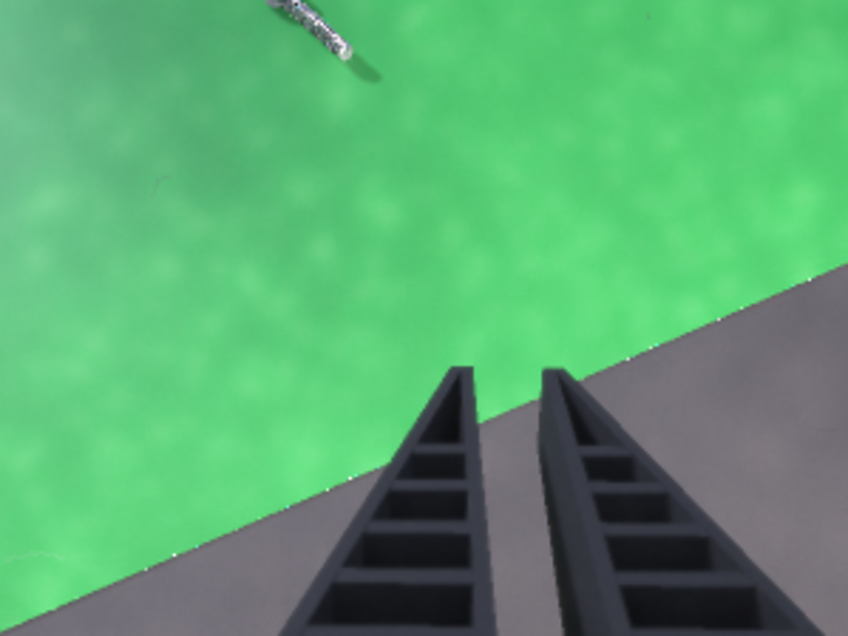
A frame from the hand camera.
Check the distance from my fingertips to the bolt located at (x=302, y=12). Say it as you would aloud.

seventeen centimetres

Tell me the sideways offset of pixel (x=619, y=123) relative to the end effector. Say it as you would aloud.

four centimetres to the right

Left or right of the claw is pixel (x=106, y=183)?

left

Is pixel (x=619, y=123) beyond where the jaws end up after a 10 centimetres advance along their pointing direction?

yes

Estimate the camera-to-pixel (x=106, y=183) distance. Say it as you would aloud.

twenty-three centimetres

